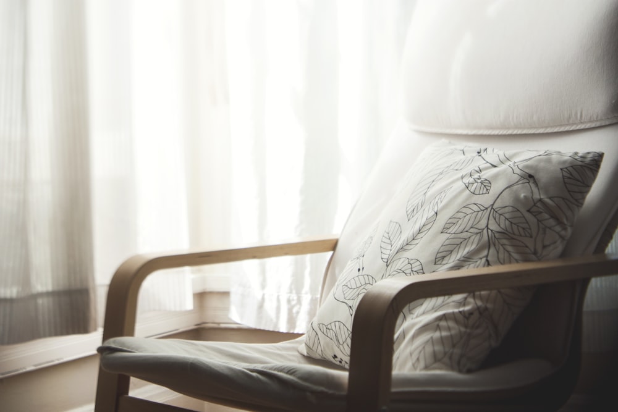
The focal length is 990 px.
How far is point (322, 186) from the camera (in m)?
2.347
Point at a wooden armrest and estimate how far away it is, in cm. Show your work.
Location: (179, 259)
Edges: (107, 300), (335, 237)
Span in pixels = sqrt((335 - 107)^2 + (300 - 237)^2) = 237 px
Actual span ≈ 42.2 cm
Depth = focal length * actual span / span in pixels = 990 * 42.2 / 237 = 176.3 cm
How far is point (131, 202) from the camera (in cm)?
225.6
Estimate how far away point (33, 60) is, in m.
2.037
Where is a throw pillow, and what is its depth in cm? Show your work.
Location: (457, 237)
Edges: (330, 361), (600, 153)
Span in pixels = sqrt((600 - 330)^2 + (361 - 153)^2) = 341 px
Actual span ≈ 54.5 cm
Depth = focal length * actual span / span in pixels = 990 * 54.5 / 341 = 158.2 cm
